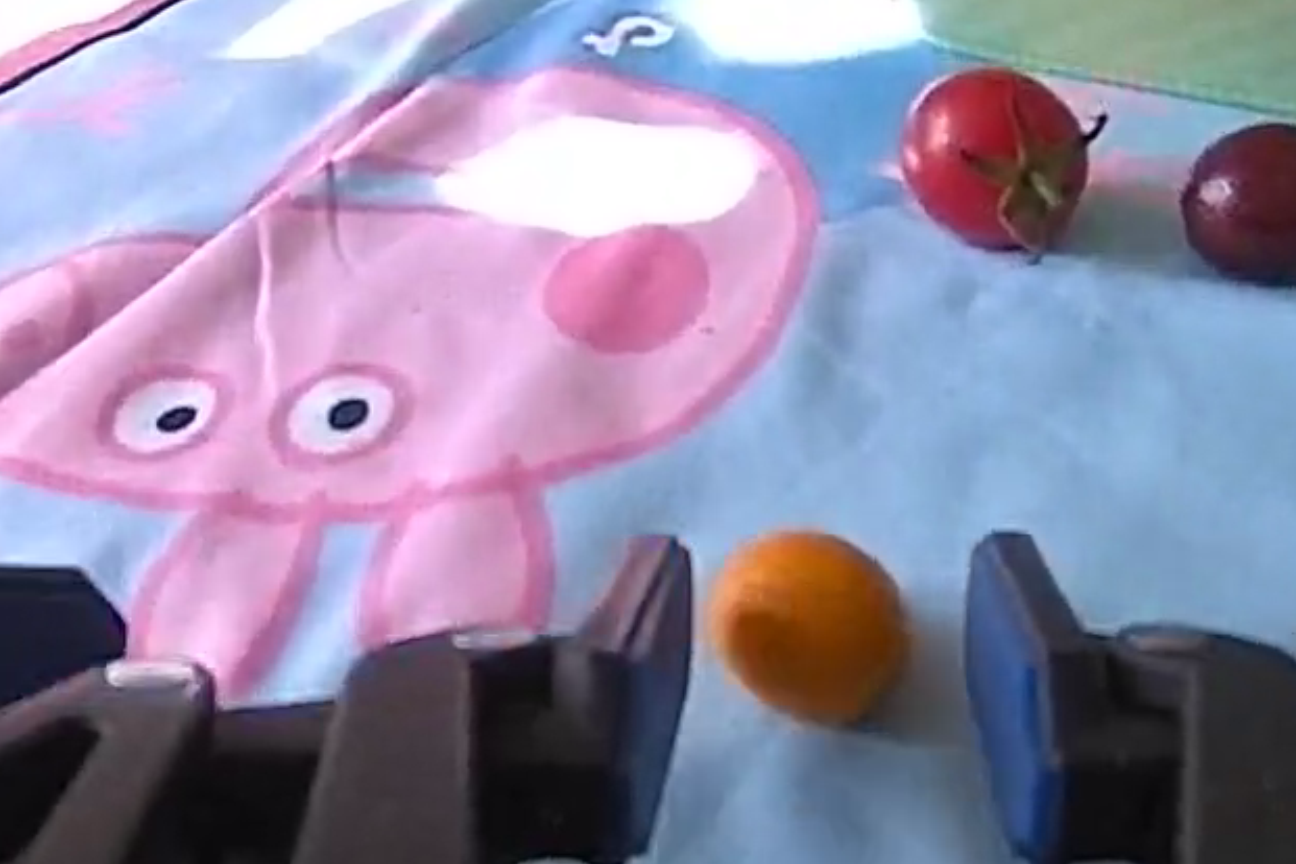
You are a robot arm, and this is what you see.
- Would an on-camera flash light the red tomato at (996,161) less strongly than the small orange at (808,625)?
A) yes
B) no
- A)
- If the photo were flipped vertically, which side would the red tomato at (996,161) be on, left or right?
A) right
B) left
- A)
